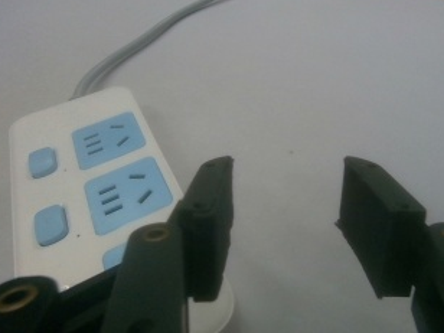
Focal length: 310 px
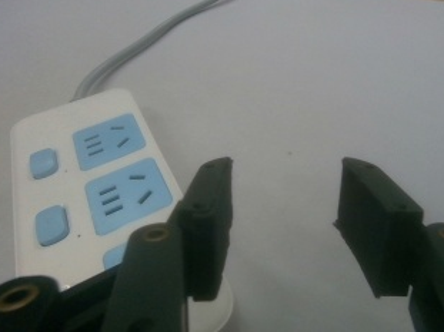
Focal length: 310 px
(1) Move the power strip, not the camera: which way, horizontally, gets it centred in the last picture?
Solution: right
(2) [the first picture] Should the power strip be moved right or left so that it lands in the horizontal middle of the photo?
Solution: right
